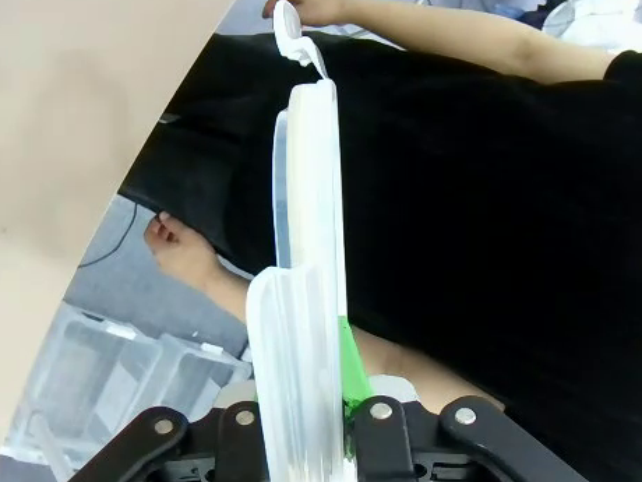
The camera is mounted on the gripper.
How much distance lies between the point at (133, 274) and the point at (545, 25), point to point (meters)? 2.42 meters.
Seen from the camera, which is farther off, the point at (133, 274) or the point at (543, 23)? The point at (543, 23).
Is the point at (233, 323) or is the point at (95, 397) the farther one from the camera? The point at (233, 323).
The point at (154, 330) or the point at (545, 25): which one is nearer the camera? The point at (154, 330).
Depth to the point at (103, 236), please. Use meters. 1.48 meters.
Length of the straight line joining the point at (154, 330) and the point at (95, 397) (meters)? 0.32 meters.
